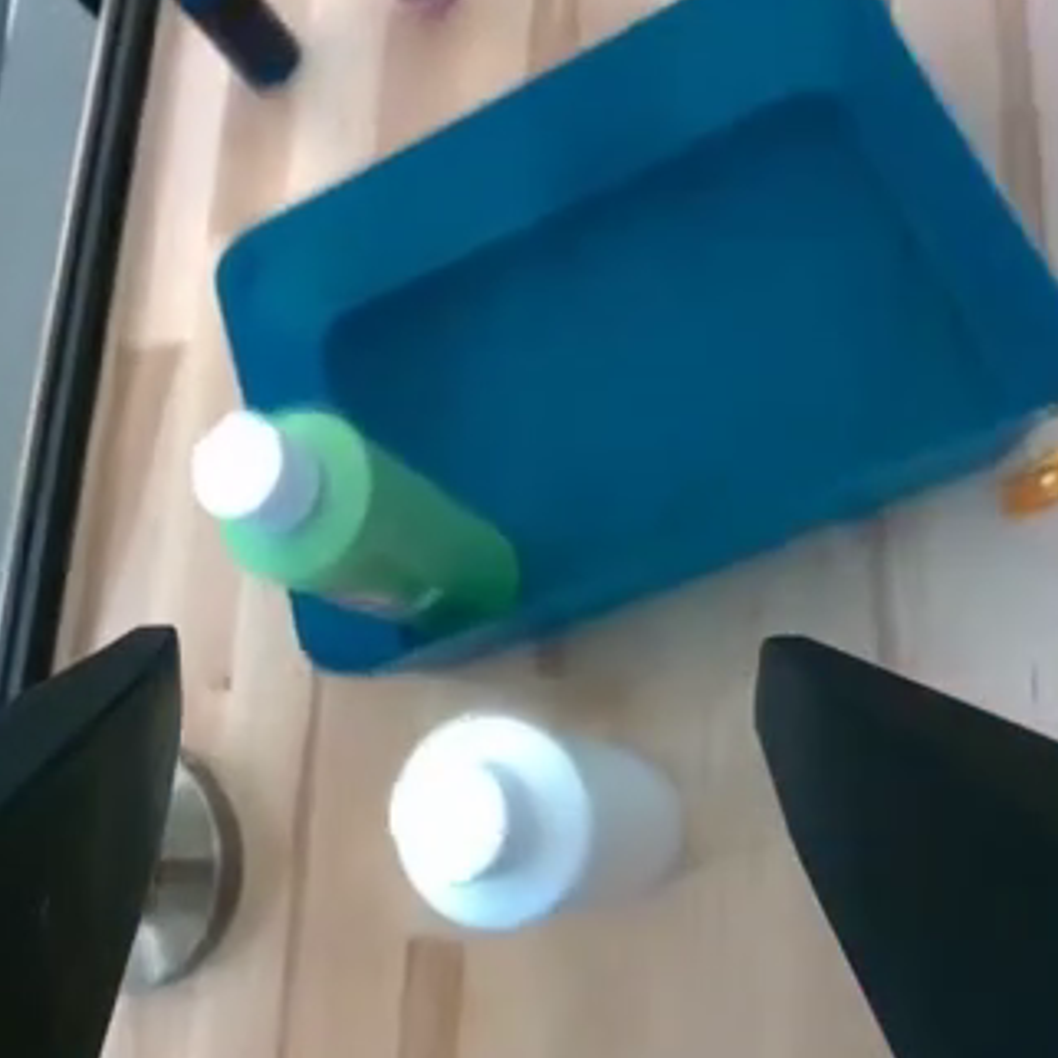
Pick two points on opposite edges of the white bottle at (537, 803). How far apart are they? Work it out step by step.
Physical size ≈ 4.4 cm
Edges: (537, 724), (537, 921)
Size in pixels = 921 − 724 = 197 px
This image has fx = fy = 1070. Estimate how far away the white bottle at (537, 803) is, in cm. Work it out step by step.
Depth = focal length × physical size / size in pixels = 1070 × 4.4 / 197 = 23.9 cm
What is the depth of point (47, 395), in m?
0.517
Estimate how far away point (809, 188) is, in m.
0.400
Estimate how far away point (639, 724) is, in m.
0.374
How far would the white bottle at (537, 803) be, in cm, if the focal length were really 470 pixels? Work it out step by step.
Depth = focal length × physical size / size in pixels = 470 × 4.4 / 197 = 10.5 cm
